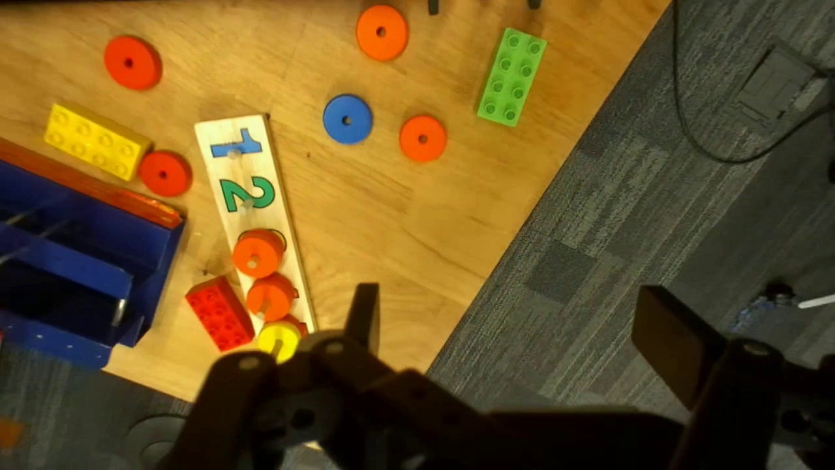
[request] Which one is more in the foreground, the green brick or the yellow disc at (279, 337)?
[reply] The green brick
[request] How far should the jaws open to grab the green brick? (in inches)
[reply] 1.3 inches
[request] How wide do my fingers need to spread to hold the blue disc at (346, 118)? (in inches)
[reply] 1.5 inches
